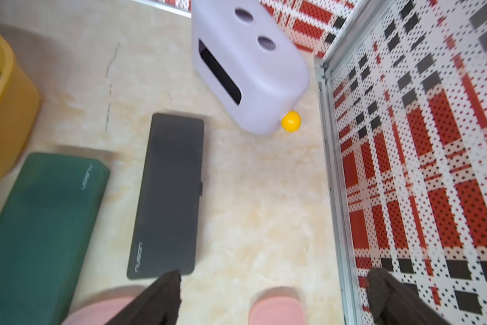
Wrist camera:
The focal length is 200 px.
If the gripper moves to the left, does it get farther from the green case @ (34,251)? No.
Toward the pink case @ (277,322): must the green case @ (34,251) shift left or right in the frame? Right.
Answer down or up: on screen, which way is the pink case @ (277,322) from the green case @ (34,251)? Down.
